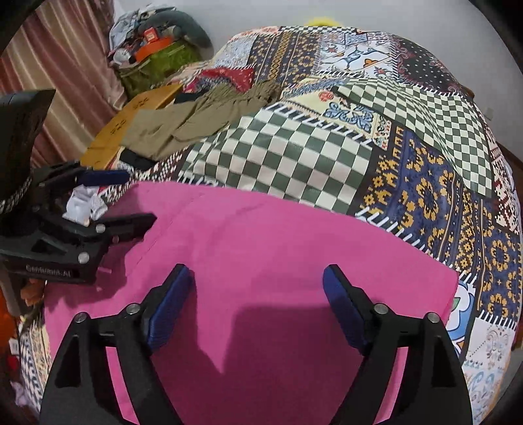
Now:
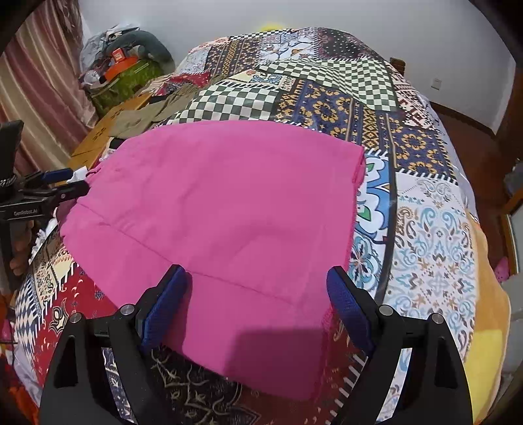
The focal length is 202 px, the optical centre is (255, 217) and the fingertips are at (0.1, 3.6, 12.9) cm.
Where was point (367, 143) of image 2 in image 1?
[461, 261]
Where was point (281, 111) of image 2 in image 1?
[373, 192]
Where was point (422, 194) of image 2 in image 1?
[484, 356]
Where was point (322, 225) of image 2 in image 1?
out of view
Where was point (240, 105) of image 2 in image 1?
[311, 167]
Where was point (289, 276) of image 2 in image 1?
out of view
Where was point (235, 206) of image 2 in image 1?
out of view
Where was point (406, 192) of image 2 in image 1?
[473, 354]
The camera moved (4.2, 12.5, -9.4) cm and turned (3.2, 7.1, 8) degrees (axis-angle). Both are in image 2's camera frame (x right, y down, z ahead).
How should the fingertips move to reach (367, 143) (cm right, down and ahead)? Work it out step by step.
Same point in image 1: (461, 261)
Lens distortion: too large to triangulate
Depth by eye ≈ 23.5 cm
Right of the camera ≈ 15.5 cm
Down from the camera ≈ -10.2 cm
From the fingertips = (right, down, depth) - fingertips = (15.5, -10.2, 23.5) - (0.1, 3.6, 12.9) = (15.4, -13.8, 10.6) cm
Between the fingers? no
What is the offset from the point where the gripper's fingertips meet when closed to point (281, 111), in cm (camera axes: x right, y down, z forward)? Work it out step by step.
Same point in image 1: (373, 192)
Lens distortion: too large to triangulate
Depth by eye ≈ 25.8 cm
Right of the camera ≈ 3.7 cm
Down from the camera ≈ -15.0 cm
From the fingertips = (right, down, depth) - fingertips = (3.7, -15.0, 25.8) - (0.1, 3.6, 12.9) = (3.6, -18.6, 12.9) cm
Between the fingers? no
